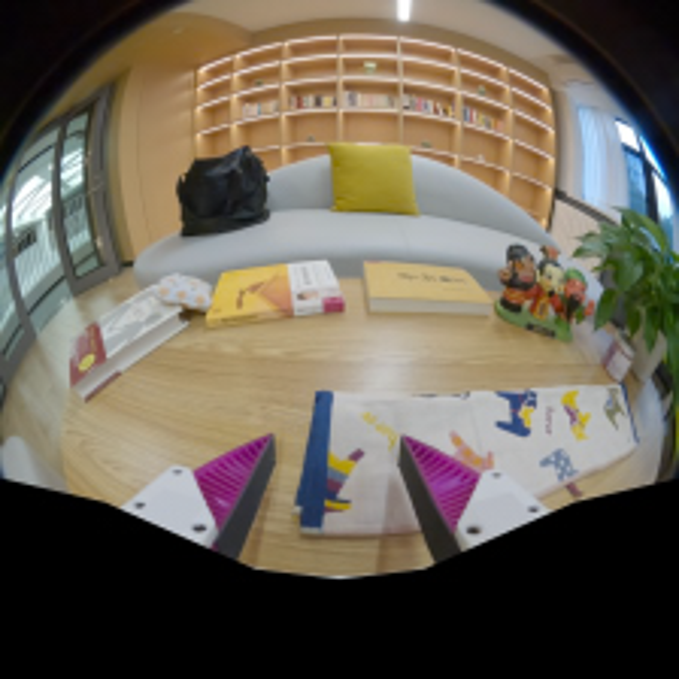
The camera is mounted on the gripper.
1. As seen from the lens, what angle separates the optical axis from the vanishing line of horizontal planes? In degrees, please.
about 40°
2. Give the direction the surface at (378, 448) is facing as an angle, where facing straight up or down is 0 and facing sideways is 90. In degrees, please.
about 1°
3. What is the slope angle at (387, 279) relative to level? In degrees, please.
about 2°
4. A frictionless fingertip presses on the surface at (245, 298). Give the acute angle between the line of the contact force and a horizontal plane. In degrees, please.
about 89°
